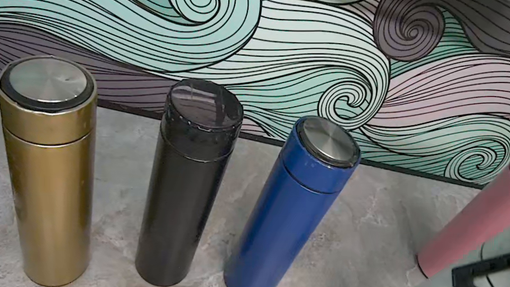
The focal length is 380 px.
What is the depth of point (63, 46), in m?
0.572
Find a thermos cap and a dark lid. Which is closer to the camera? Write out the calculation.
Thermos cap: at (44, 86), depth ≈ 26.0 cm
Dark lid: at (205, 112), depth ≈ 29.4 cm
Depths: 26.0 < 29.4
Answer: thermos cap
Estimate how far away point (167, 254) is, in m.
0.387
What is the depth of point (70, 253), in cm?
36.5
